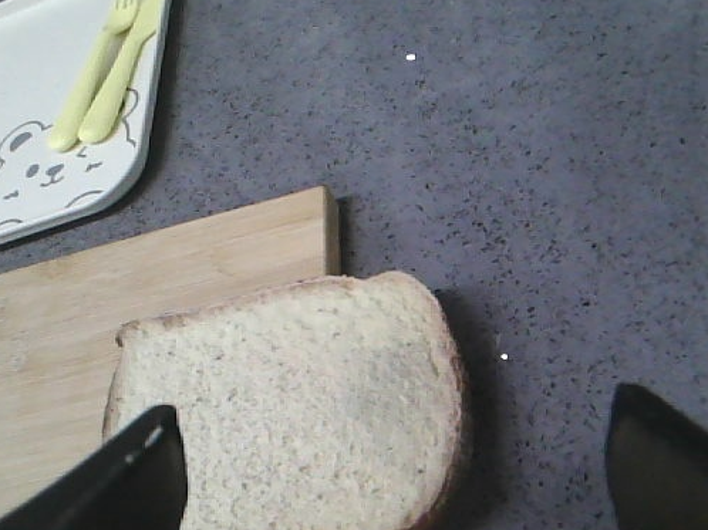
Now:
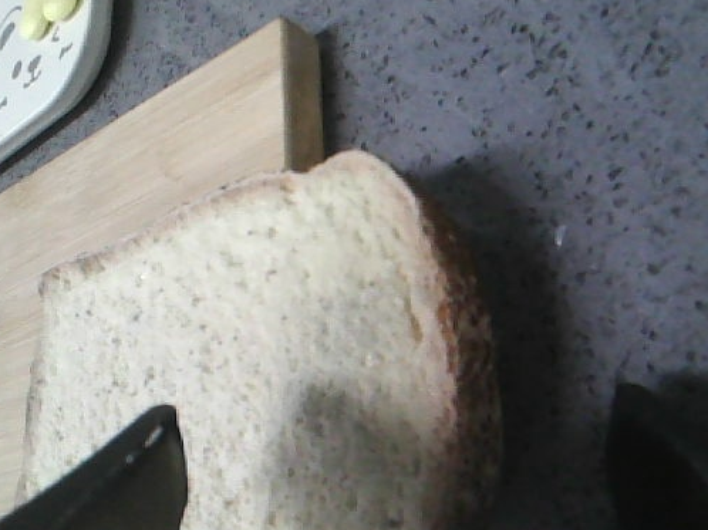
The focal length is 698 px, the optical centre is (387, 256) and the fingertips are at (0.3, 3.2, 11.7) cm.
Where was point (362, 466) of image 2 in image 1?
[401, 442]
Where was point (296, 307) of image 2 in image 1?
[355, 355]
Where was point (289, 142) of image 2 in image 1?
[326, 263]
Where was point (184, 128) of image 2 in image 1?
[237, 242]
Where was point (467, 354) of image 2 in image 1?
[464, 384]
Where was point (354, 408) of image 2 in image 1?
[396, 411]
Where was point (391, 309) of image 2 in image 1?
[420, 358]
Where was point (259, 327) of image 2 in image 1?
[327, 365]
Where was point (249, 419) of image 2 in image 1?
[319, 419]
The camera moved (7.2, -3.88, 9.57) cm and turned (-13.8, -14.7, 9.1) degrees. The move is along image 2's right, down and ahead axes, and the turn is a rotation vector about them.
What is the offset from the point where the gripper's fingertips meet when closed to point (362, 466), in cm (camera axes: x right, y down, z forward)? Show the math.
Same point in image 1: (401, 442)
Lens distortion: small
Corrected for the turn = (401, 442) rotated by (13.8, 14.7, -9.1) degrees = (598, 255)
Parallax in x = 598 − 362 = 236 px
Pixels from centre = 598 − 387 = 211 px
Depth = (focal length × move right − pixels from centre × move ahead) / parallax = (698 × 7.2 − 211 × 9.57) / 236 = (5025.6 − 2019.27) / 236 = 3006.33 / 236 = 12.7 cm
Right of the camera = (x − centre x) × depth / focal length = (362 − 387) × 12.7 / 698 = -0.5 cm
Down from the camera = (y − centre y) × depth / focal length = (466 − 256) × 12.7 / 698 = 3.8 cm
From the fingertips = (right, down, depth) − fingertips = (-0.5, 3.8, 12.7) − (0.3, 3.2, 11.7) = (-0.8, 0.6, 1.0) cm
Would closing now pinch that exact spot? maybe
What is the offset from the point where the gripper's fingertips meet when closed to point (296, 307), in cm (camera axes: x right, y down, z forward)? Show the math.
Same point in image 1: (355, 355)
Lens distortion: small
Corrected for the turn = (355, 355) rotated by (13.8, 14.7, -9.1) degrees = (539, 175)
Parallax in x = 539 − 296 = 243 px
Pixels from centre = 539 − 387 = 152 px
Depth = (focal length × move right − pixels from centre × move ahead) / parallax = (698 × 7.2 − 152 × 9.57) / 243 = (5025.6 − 1454.64) / 243 = 3570.96 / 243 = 14.7 cm
Right of the camera = (x − centre x) × depth / focal length = (296 − 387) × 14.7 / 698 = -1.9 cm
Down from the camera = (y − centre y) × depth / focal length = (307 − 256) × 14.7 / 698 = 1.1 cm
From the fingertips = (right, down, depth) − fingertips = (-1.9, 1.1, 14.7) − (0.3, 3.2, 11.7) = (-2.2, -2.1, 3.0) cm
Would closing now pinch that exact spot? no
